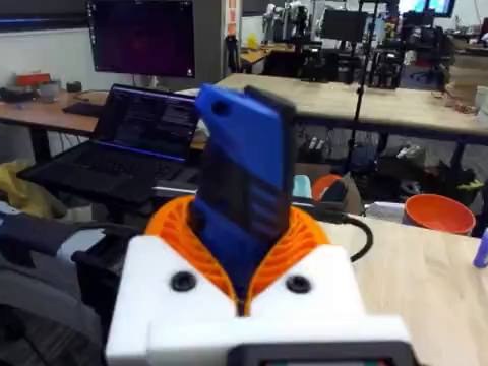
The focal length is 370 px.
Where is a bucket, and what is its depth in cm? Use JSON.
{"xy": [434, 212], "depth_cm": 92.6}
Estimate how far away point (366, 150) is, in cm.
268.7
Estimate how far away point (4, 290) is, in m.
0.425
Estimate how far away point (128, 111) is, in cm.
103.0
